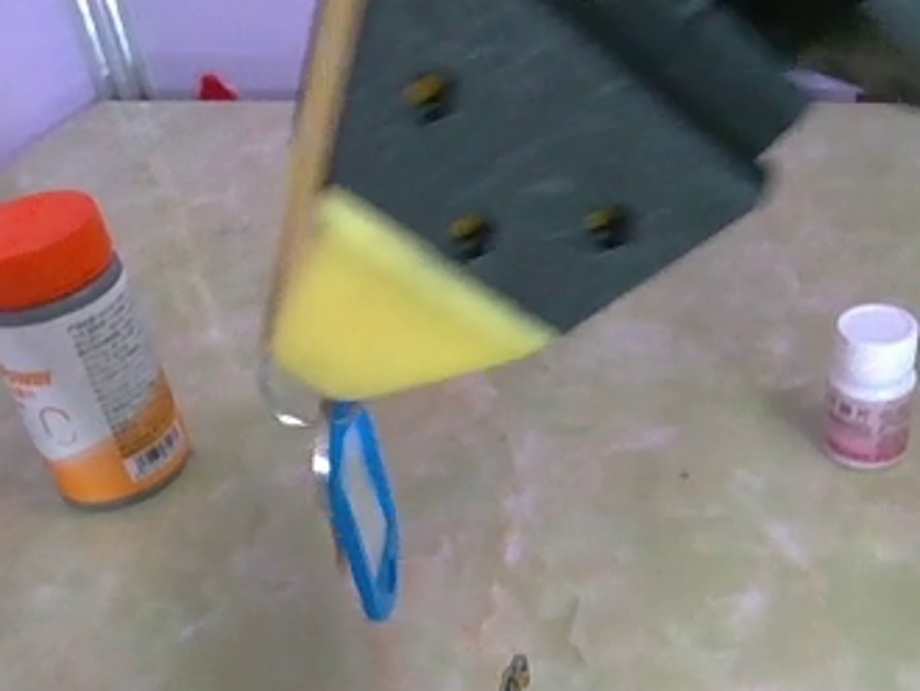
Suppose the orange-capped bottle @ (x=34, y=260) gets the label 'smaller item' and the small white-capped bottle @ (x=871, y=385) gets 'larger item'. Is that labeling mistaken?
yes
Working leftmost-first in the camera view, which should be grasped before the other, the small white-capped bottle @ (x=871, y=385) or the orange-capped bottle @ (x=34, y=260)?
the orange-capped bottle
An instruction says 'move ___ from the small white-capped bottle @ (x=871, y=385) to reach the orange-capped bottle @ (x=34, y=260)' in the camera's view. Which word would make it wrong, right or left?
right
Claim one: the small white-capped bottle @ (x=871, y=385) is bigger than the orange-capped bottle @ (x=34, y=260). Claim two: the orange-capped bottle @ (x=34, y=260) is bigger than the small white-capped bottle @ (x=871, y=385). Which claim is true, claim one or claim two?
claim two
